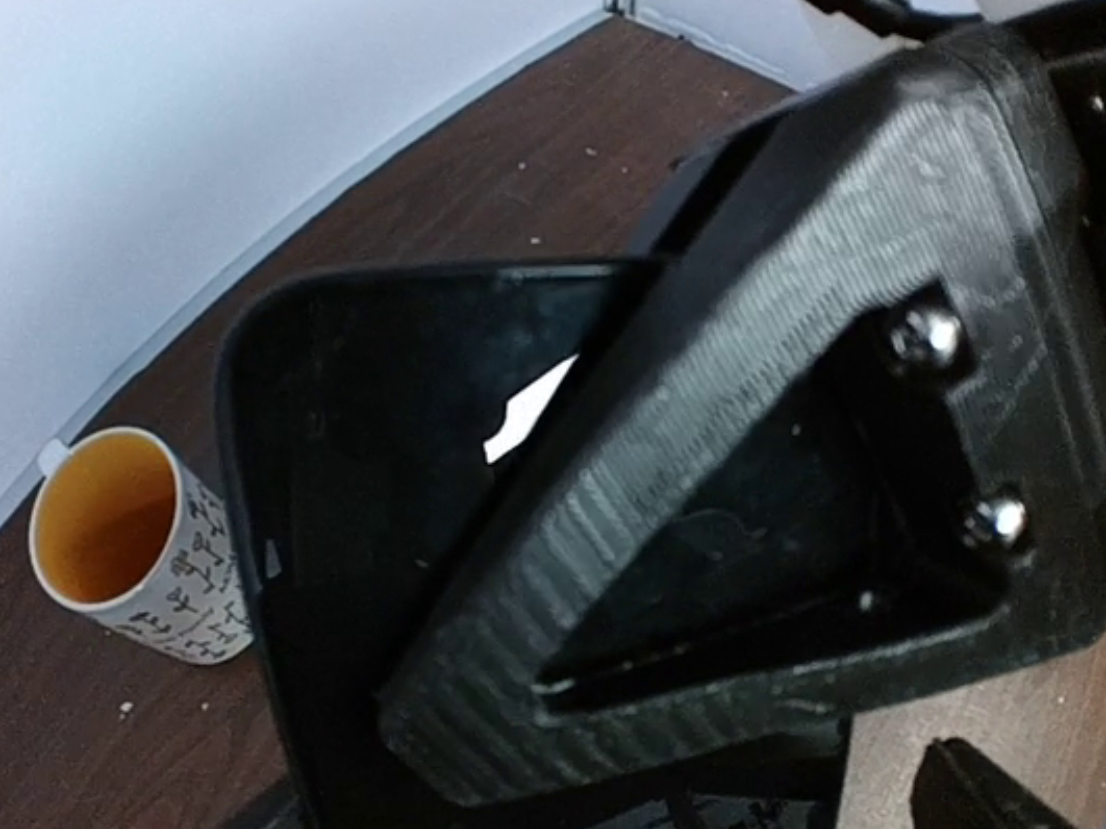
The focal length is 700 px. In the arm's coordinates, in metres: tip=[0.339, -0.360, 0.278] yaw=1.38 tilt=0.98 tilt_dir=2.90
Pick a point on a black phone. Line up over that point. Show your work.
Black phone: at (353, 528)
Going straight down, the gripper lands at: (648, 786)
Gap right in the image ≈ -0.032 m
Gap up in the image ≈ 0.020 m
Image right, in the arm's axes = (cos(yaw), sin(yaw)) = (cos(1.38), sin(1.38)) = (0.190, 0.982)
Image up, in the arm's axes = (-sin(yaw), cos(yaw)) = (-0.982, 0.190)
Move = gap right × image right + gap up × image up = -0.032 × (0.190, 0.982) + 0.020 × (-0.982, 0.190) = (-0.026, -0.028) m
Goal = tip + move = (0.339, -0.360) + (-0.026, -0.028) = (0.313, -0.388) m
Distance to move = √((-0.026)² + (-0.028)²) = 0.038 m
Lined up before the move (within 0.02 m)? 0.038 ≥ 0.02, so no
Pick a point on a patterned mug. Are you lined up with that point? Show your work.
Patterned mug: at (132, 548)
Going straight down, the gripper lands at: (648, 786)
Gap right in the image ≈ -0.254 m
Gap up in the image ≈ 0.096 m
Image right, in the arm's axes = (cos(yaw), sin(yaw)) = (cos(1.38), sin(1.38)) = (0.190, 0.982)
Image up, in the arm's axes = (-sin(yaw), cos(yaw)) = (-0.982, 0.190)
Move = gap right × image right + gap up × image up = -0.254 × (0.190, 0.982) + 0.096 × (-0.982, 0.190) = (-0.143, -0.231) m
Goal = tip + move = (0.339, -0.360) + (-0.143, -0.231) = (0.196, -0.591) m
Distance to move = √((-0.143)² + (-0.231)²) = 0.272 m
Lined up (within 0.02 m)? 0.272 ≥ 0.02, so no
